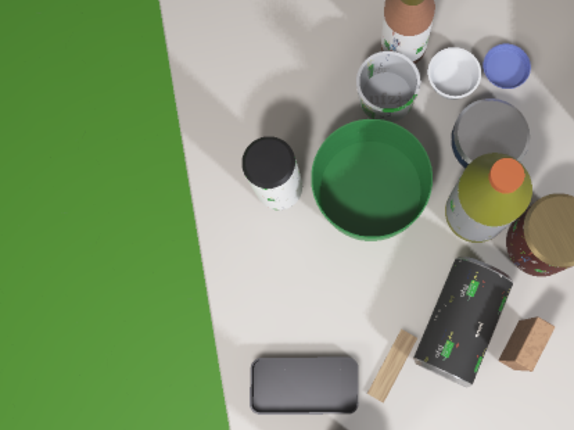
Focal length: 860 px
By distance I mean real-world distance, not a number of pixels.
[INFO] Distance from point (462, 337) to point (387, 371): 4.0 inches
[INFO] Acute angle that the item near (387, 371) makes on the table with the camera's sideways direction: 60°
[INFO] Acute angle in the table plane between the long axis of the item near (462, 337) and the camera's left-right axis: 65°
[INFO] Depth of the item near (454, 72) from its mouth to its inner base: 0.8 inches
